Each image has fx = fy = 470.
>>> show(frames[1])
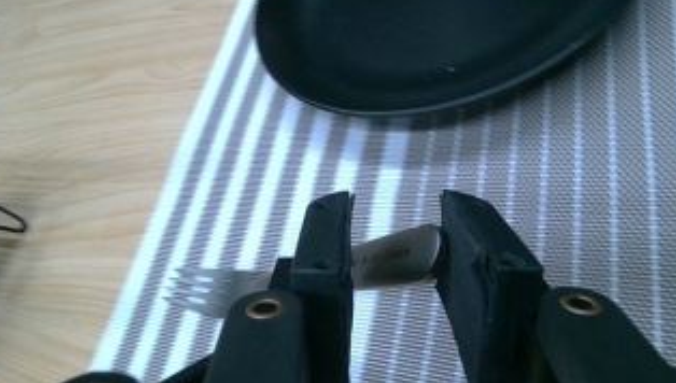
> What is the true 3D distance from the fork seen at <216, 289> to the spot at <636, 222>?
approx 7.4 in
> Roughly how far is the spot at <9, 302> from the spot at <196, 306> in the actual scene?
Straight line: 5.8 in.
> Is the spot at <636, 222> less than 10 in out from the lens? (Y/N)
Y
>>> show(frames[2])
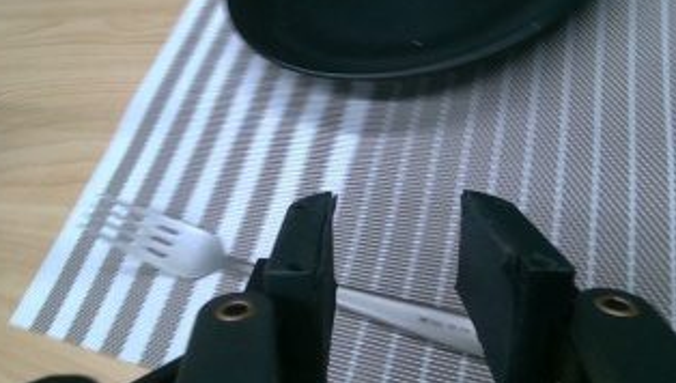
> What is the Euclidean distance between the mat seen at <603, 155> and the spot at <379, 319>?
Around 4.3 in.
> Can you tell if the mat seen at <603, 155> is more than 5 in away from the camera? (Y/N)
Y
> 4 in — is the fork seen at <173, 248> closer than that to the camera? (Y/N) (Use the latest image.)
N
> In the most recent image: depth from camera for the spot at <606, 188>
It's 6.9 in away.
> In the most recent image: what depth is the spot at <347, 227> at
It's about 7.9 in away.
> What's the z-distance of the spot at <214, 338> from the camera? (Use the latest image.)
Estimated at 2.5 in.
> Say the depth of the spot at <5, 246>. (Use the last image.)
10.2 in.
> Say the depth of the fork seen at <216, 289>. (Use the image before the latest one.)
It's roughly 9.2 in from the lens.
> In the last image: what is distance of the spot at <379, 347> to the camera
6.8 in or so.
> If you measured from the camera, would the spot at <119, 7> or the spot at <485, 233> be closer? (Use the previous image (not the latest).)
the spot at <485, 233>
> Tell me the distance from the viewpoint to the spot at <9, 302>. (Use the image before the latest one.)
I'd say 11.7 in.
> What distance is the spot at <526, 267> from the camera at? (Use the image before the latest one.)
It's 2.9 in away.
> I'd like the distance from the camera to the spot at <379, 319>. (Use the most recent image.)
Depth: 6.9 in.
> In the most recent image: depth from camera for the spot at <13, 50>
Its depth is about 14.1 in.
